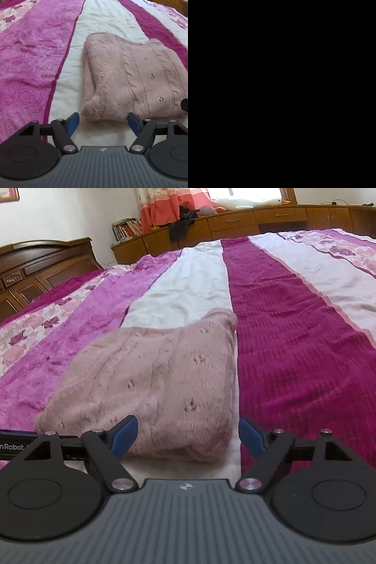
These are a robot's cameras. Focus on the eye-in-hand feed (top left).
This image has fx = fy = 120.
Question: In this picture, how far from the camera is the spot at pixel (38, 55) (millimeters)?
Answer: Approximately 269mm.

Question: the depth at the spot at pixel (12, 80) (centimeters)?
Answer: Looks like 20.7cm.

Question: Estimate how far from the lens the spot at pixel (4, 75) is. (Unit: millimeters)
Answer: Roughly 220mm from the viewpoint.

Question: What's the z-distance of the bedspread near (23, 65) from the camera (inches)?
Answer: I'd say 9.4in.

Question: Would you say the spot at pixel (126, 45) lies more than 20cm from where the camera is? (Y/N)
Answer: Y

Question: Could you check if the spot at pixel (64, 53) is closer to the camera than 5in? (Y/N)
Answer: N

